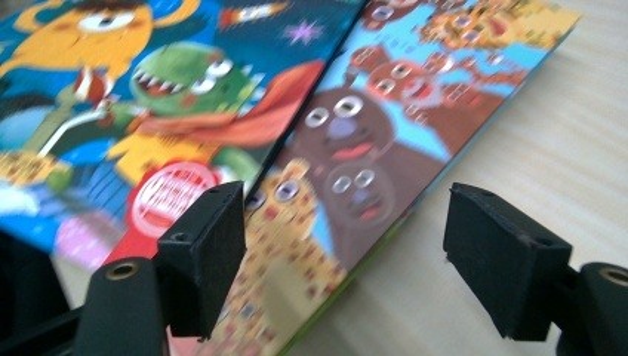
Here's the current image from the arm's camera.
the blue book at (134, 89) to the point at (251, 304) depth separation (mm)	62
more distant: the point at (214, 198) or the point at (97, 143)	point at (97, 143)
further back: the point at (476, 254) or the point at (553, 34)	point at (553, 34)
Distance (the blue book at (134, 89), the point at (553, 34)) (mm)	225
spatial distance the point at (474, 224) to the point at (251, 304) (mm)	74
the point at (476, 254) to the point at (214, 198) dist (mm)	69
